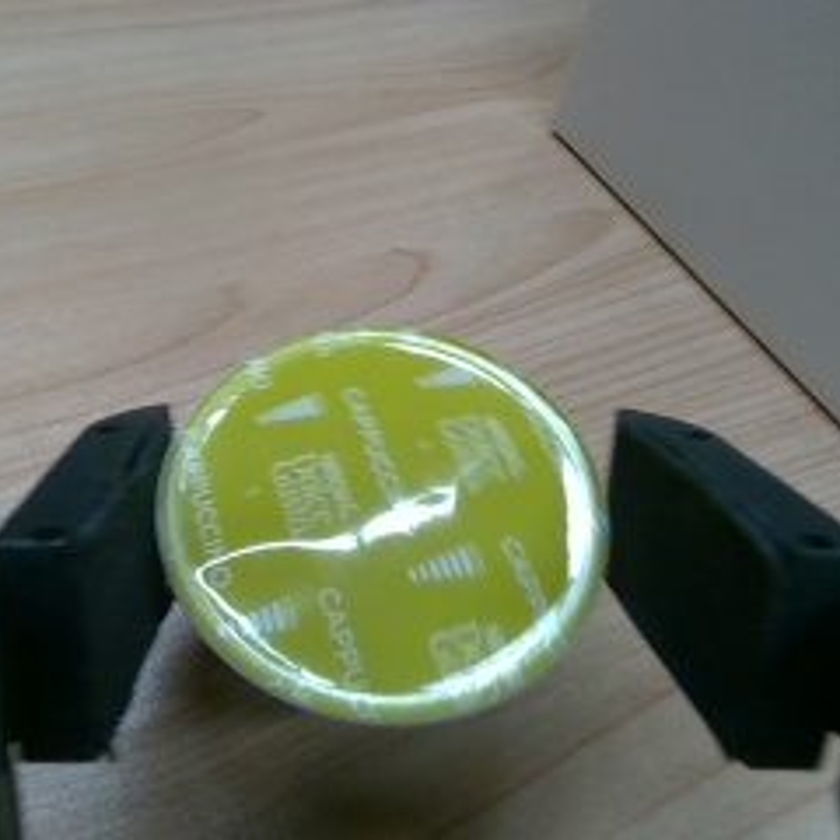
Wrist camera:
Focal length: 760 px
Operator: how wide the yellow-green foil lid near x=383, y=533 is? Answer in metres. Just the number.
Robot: 0.045
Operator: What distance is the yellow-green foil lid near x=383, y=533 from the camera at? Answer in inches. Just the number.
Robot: 3.1
